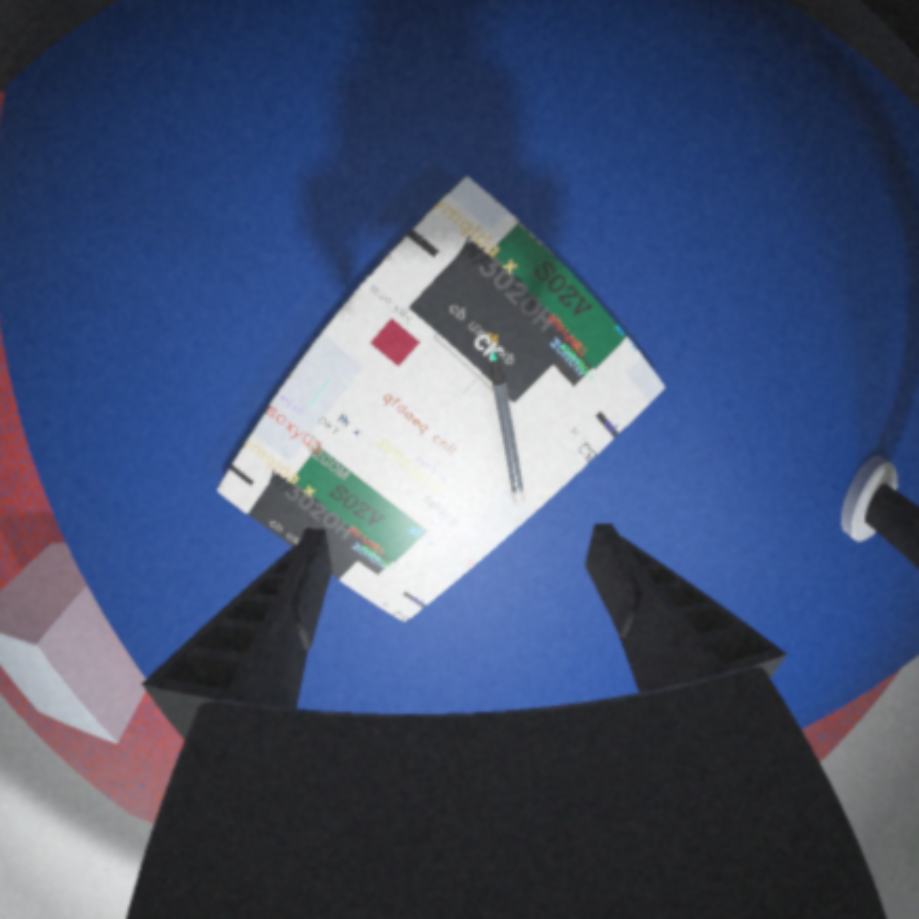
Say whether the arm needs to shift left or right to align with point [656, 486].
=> right
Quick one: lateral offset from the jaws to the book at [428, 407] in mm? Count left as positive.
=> +9
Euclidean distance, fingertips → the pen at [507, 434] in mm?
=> 110
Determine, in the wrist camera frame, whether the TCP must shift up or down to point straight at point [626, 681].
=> down
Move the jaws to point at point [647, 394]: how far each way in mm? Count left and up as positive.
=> (-118, +26)
